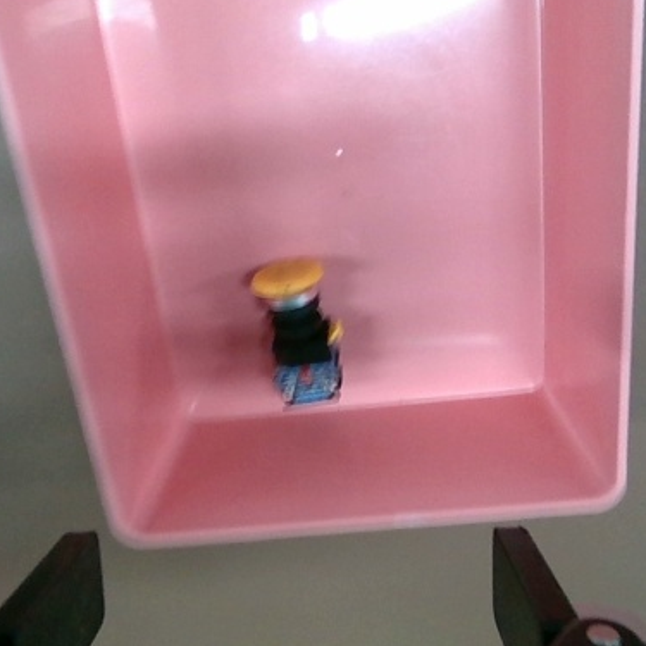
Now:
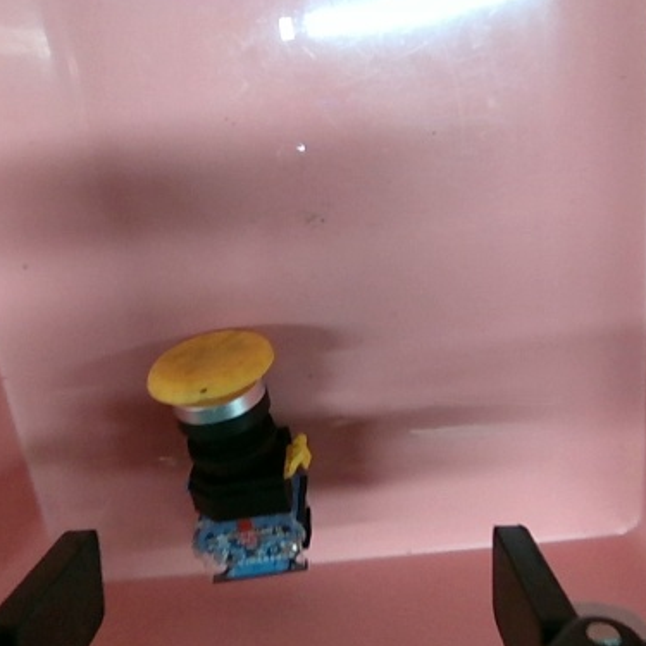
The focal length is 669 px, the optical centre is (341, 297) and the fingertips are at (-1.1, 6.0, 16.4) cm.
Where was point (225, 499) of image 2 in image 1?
[294, 352]
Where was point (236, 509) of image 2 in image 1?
[301, 358]
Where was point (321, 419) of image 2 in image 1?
[348, 313]
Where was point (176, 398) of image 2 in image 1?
[270, 292]
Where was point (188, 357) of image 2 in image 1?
[275, 269]
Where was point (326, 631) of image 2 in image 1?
[352, 435]
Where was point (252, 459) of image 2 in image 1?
[310, 331]
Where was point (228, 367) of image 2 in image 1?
[299, 274]
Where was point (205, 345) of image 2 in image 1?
[283, 264]
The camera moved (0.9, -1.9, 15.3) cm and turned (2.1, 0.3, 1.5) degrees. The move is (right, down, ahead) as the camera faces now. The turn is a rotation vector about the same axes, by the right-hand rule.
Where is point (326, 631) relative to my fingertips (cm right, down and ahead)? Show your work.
In image 1: (352, 435)
Lens distortion: small
Without the rotation = (352, 435) rotated by (-2.1, -0.3, -1.5) degrees = (353, 460)
Parallax in y = 460 − 631 = -171 px
Pixels from centre = 460 − 297 = 163 px
Depth = (focal length × move down − pixels from centre × move ahead) / parallax = (669 × (-1.9) − 163 × 15.3) / (-171) = (-1271.1 − 2493.9) / (-171) = -3765 / (-171) = 22.0 cm
Right of the camera = (x − centre x) × depth / focal length = (326 − 341) × 22.0 / 669 = -0.5 cm
Down from the camera = (y − centre y) × depth / focal length = (631 − 297) × 22.0 / 669 = 11.0 cm
From the fingertips = (right, down, depth) − fingertips = (-0.5, 11.0, 22.0) − (-1.1, 6.0, 16.4) = (0.6, 5.0, 5.6) cm
Between the fingers? no
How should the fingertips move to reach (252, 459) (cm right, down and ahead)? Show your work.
In image 1: (310, 331)
Lens distortion: small
Without the rotation = (310, 331) rotated by (-2.1, -0.3, -1.5) degrees = (308, 356)
Parallax in y = 356 − 459 = -103 px
Pixels from centre = 356 − 297 = 59 px
Depth = (focal length × move down − pixels from centre × move ahead) / parallax = (669 × (-1.9) − 59 × 15.3) / (-103) = (-1271.1 − 902.7) / (-103) = -2173.8 / (-103) = 21.1 cm
Right of the camera = (x − centre x) × depth / focal length = (252 − 341) × 21.1 / 669 = -2.8 cm
Down from the camera = (y − centre y) × depth / focal length = (459 − 297) × 21.1 / 669 = 5.1 cm
From the fingertips = (right, down, depth) − fingertips = (-2.8, 5.1, 21.1) − (-1.1, 6.0, 16.4) = (-1.7, -0.9, 4.7) cm
Between the fingers? no
